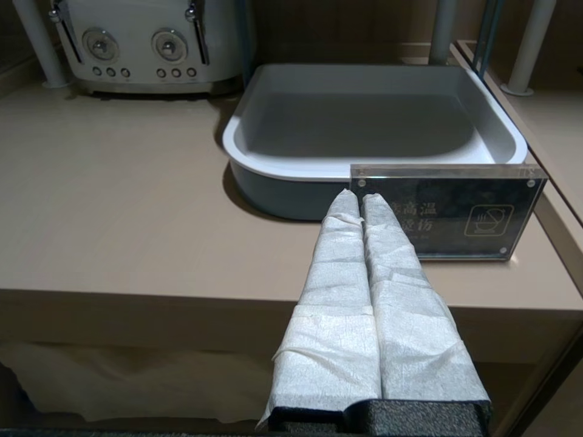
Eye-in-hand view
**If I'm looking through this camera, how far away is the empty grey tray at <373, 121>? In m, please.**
~0.535 meters

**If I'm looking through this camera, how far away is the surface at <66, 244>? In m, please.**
~0.386 meters

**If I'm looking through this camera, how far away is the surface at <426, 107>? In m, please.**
~0.561 meters

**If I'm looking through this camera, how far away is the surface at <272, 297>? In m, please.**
~0.318 meters

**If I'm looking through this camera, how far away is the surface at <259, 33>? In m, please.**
~0.778 meters

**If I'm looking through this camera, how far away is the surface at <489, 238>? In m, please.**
~0.322 meters

